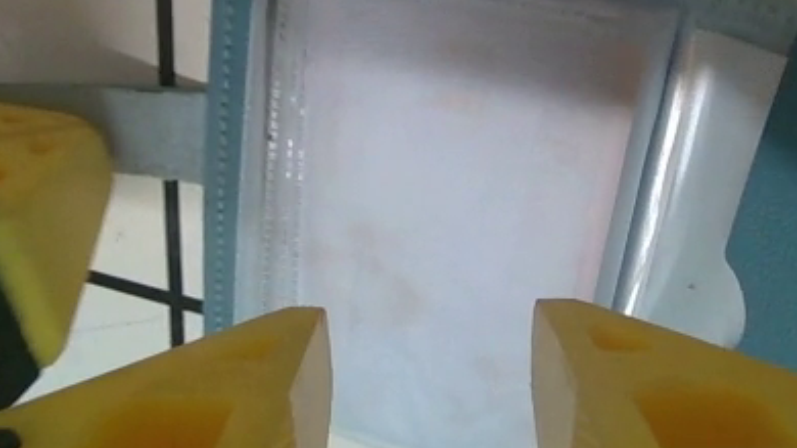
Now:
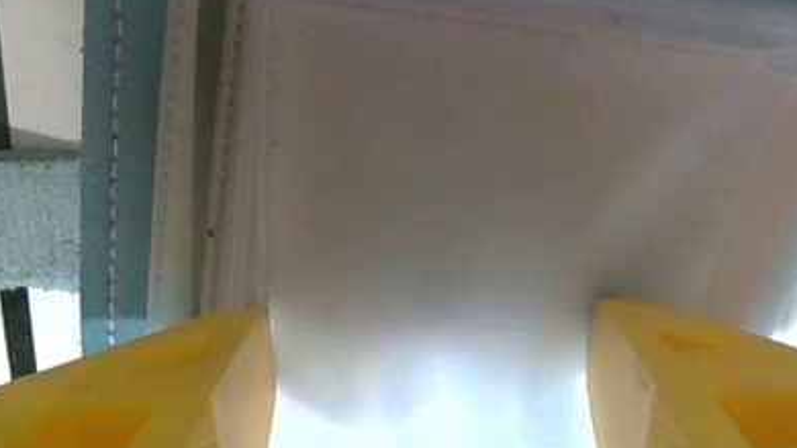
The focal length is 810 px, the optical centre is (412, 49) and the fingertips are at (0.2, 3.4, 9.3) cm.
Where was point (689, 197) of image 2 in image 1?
[557, 125]
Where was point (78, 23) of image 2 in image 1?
[212, 9]
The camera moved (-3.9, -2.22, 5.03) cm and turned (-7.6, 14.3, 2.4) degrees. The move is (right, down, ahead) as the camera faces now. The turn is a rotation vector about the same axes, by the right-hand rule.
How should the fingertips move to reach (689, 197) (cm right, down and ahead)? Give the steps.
Same point in image 1: (557, 125)
Lens distortion: small
Corrected for the turn = (557, 125) rotated by (7.6, -14.3, -2.4) degrees = (354, 15)
Parallax in x = 354 - 689 = -335 px
Pixels from centre = 354 - 412 = -58 px
Depth = (focal length * move right - pixels from centre * move ahead) / parallax = (810 * (-3.9) - (-58) * 5.03) / (-335) = (-3159 - (-291.74)) / (-335) = -2867.26 / (-335) = 8.6 cm
Right of the camera = (x - centre x) * depth / focal length = (689 - 412) * 8.6 / 810 = 2.9 cm
Down from the camera = (y - centre y) * depth / focal length = (197 - 49) * 8.6 / 810 = 1.6 cm
Offset = (right, down, depth) - fingertips = (2.9, 1.6, 8.6) - (0.2, 3.4, 9.3) = (2.7, -1.8, -0.7) cm
Would closing now pinch that exact spot? no
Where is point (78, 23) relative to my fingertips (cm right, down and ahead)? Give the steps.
Same point in image 1: (212, 9)
Lens distortion: small
Corrected for the turn = (212, 9) rotated by (7.6, -14.3, -2.4) degrees = (-32, -96)
Parallax in y = -96 - 23 = -119 px
Pixels from centre = -96 - 49 = -145 px
Depth = (focal length * move down - pixels from centre * move ahead) / parallax = (810 * (-2.22) - (-145) * 5.03) / (-119) = (-1798.2 - (-729.35)) / (-119) = -1068.85 / (-119) = 9.0 cm
Right of the camera = (x - centre x) * depth / focal length = (78 - 412) * 9.0 / 810 = -3.7 cm
Down from the camera = (y - centre y) * depth / focal length = (23 - 49) * 9.0 / 810 = -0.3 cm
Offset = (right, down, depth) - fingertips = (-3.7, -0.3, 9.0) - (0.2, 3.4, 9.3) = (-3.9, -3.7, -0.3) cm
Would closing now pinch that exact spot? no
